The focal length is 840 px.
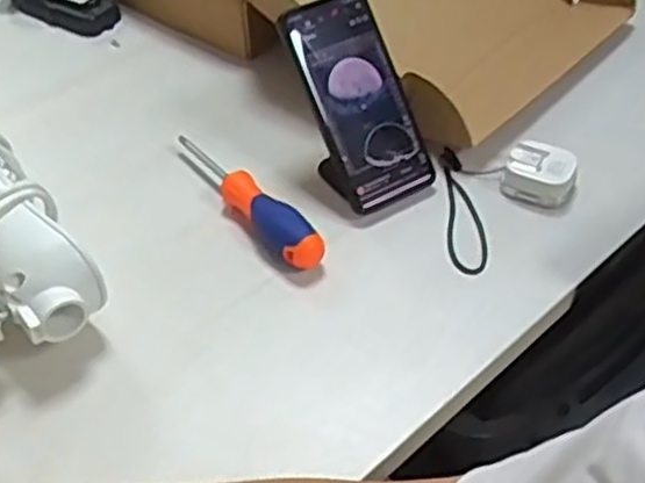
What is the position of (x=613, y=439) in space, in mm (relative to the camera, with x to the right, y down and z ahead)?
(108, 74, 309)

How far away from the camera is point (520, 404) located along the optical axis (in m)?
0.74

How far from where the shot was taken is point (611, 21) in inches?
33.95

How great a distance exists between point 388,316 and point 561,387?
31.7cm

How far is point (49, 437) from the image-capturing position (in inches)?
20.54

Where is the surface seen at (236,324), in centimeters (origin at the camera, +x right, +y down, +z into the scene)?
(-5.9, 5.7, 57.9)

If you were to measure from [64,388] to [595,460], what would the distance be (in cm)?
35.8

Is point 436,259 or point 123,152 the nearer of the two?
point 436,259

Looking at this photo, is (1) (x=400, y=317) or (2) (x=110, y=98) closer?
(1) (x=400, y=317)

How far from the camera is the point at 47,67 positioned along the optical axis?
2.786 feet

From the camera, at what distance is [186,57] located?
2.650 ft

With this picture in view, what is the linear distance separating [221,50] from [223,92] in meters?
0.09

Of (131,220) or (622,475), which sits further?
(131,220)

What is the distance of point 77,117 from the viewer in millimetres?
784

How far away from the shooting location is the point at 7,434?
522 mm

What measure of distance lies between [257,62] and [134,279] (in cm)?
27.9

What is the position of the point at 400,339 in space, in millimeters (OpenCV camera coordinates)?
(54, 68, 576)

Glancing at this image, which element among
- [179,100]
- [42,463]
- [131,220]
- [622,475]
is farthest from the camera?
[179,100]

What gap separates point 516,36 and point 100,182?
1.568 feet

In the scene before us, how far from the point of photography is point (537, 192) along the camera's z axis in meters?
0.64

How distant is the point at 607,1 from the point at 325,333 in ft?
1.65

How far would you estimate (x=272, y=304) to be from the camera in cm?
59.2

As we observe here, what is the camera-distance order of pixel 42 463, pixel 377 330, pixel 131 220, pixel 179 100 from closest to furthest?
pixel 42 463 → pixel 377 330 → pixel 131 220 → pixel 179 100
